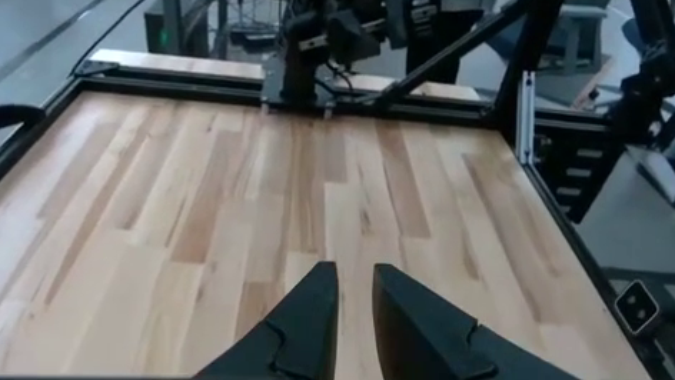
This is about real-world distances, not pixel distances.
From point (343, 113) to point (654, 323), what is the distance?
21.90 inches

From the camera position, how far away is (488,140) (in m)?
0.832

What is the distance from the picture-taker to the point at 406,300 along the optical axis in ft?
0.274

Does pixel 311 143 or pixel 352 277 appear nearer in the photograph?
pixel 352 277

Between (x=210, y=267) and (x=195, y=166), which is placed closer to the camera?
(x=210, y=267)

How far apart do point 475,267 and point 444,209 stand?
4.42 inches

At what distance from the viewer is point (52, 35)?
10.525 ft

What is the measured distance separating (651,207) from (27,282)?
10.020 feet

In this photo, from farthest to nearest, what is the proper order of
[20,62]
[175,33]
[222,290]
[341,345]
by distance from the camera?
1. [20,62]
2. [175,33]
3. [222,290]
4. [341,345]

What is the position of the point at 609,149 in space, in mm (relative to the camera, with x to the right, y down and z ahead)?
(528, -78, 926)

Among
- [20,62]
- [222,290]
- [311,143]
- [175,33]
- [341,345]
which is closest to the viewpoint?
[341,345]

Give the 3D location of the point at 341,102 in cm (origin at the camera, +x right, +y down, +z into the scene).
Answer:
(0.5, -15.6, 83.7)

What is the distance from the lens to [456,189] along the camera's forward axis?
0.687 meters

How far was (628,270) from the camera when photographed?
2.174 metres

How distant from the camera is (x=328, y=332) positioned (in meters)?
0.073

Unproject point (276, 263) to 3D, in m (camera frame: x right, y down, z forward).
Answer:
(-0.068, 0.082, 0.511)

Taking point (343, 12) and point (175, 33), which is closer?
point (343, 12)

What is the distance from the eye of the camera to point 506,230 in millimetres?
619

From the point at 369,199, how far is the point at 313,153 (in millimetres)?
131

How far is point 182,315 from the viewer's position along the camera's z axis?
43.7 centimetres

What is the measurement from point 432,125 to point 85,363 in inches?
26.37

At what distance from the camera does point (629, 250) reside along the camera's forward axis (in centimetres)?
230.3

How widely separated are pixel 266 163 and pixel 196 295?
262 mm
